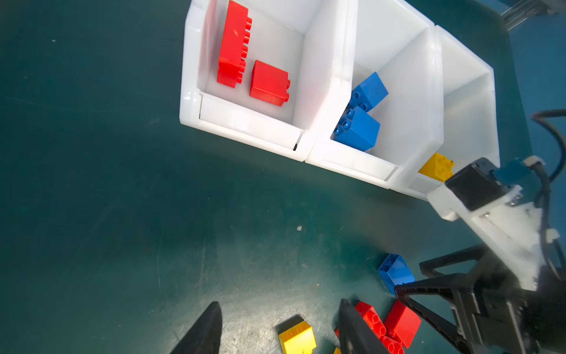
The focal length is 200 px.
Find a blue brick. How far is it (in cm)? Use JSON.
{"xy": [396, 274], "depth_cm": 24.0}
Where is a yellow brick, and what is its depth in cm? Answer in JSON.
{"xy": [297, 338], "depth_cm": 18.9}
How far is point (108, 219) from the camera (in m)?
0.161
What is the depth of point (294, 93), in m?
0.243
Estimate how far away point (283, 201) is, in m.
0.217
